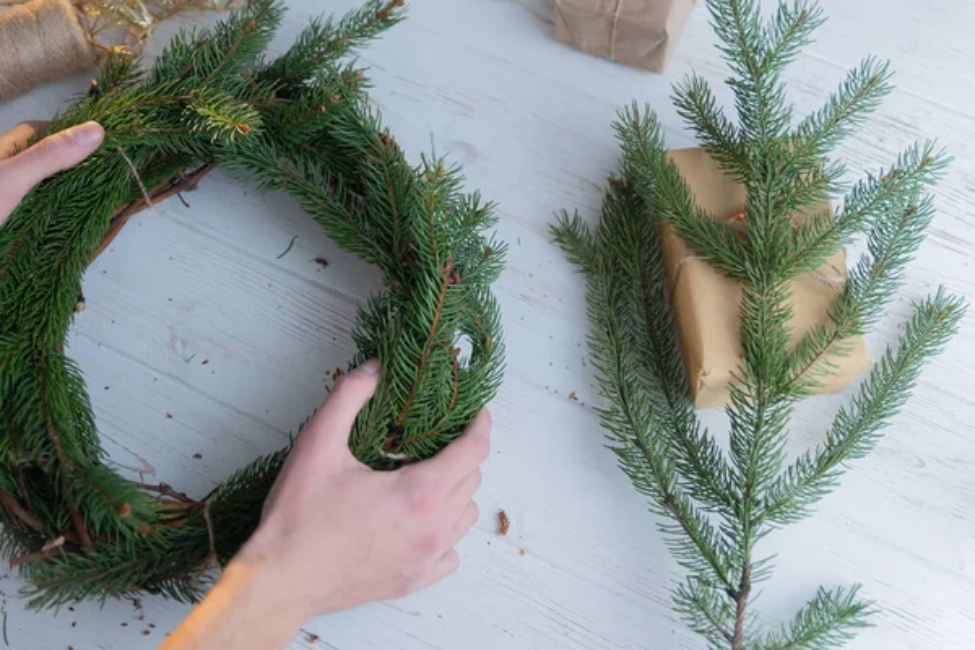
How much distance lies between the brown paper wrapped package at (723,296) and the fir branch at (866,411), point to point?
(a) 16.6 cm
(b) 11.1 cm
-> (b) 11.1 cm
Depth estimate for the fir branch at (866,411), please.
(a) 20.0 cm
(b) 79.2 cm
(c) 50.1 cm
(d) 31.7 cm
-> (b) 79.2 cm
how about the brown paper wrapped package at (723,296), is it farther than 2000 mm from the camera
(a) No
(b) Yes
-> (a) No
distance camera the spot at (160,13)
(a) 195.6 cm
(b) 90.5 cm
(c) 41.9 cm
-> (b) 90.5 cm
